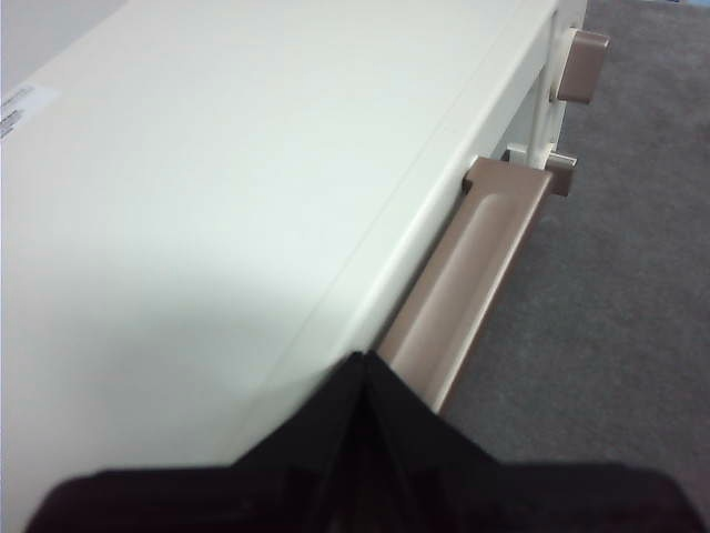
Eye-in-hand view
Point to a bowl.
There isn't a bowl in this view.

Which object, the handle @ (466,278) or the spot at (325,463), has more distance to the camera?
Comparing how far the handle @ (466,278) and the spot at (325,463) are from the camera, the farther is the handle @ (466,278).

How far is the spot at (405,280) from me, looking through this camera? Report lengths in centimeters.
The estimated depth of the spot at (405,280) from the camera is 15.6 cm.

